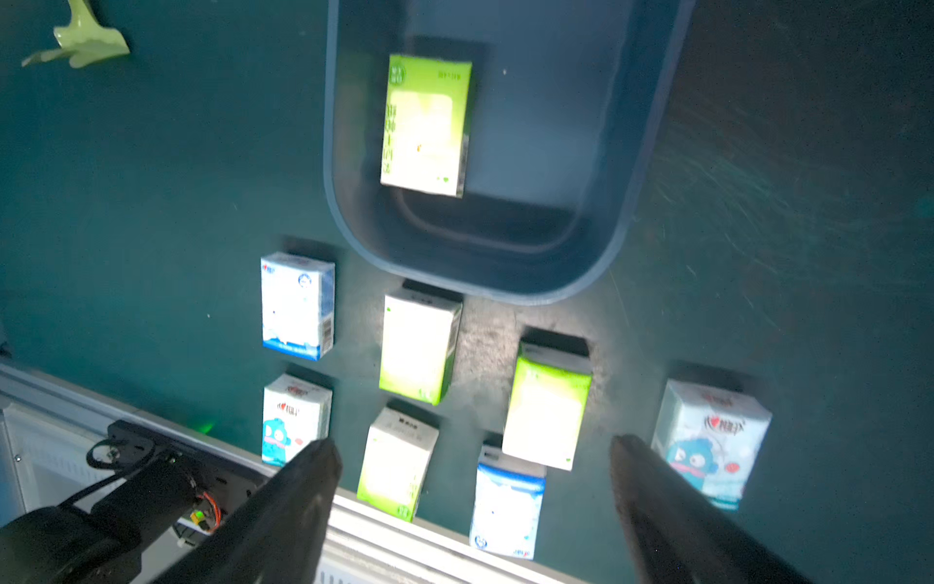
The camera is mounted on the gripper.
* **the blue cartoon tissue pack at <711, 427> sideways distance from gripper:** 157 millimeters to the right
* **the blue cartoon tissue pack at <711, 427> along-axis offset from fingertips:** 87 millimeters
